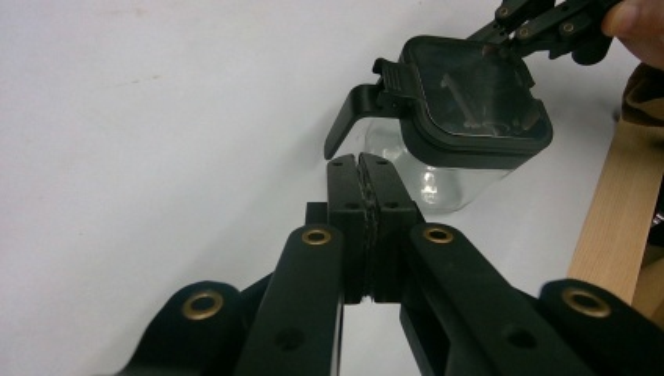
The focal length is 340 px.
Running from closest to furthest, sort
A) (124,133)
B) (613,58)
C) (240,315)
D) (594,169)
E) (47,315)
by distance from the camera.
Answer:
1. (240,315)
2. (47,315)
3. (124,133)
4. (594,169)
5. (613,58)

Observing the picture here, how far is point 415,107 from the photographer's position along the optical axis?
0.546ft

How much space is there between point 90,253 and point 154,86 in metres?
0.122

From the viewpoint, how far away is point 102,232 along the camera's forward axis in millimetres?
192

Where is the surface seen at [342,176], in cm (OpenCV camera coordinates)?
(0.3, -0.4, 10.4)

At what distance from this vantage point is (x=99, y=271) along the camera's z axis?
0.183m

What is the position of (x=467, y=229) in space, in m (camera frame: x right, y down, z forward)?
(0.096, 0.029, 0.240)

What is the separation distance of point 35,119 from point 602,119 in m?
0.460

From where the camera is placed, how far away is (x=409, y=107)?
0.171 meters

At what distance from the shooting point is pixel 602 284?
0.843ft

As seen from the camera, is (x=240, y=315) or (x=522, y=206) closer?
(x=240, y=315)

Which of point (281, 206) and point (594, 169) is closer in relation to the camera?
point (281, 206)

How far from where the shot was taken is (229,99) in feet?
0.819

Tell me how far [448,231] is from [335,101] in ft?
0.682

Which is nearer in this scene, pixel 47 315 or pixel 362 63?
pixel 47 315

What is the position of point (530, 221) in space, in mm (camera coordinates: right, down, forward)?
(148, 25, 253)

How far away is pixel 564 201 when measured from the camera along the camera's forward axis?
0.268m

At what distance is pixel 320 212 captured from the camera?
0.095 m

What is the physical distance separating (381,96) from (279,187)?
0.094 m

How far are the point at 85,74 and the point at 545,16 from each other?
30.6 centimetres

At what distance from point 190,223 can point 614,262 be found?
0.318 m

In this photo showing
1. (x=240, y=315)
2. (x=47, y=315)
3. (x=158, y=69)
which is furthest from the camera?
(x=158, y=69)

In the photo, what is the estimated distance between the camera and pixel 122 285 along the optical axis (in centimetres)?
18.2
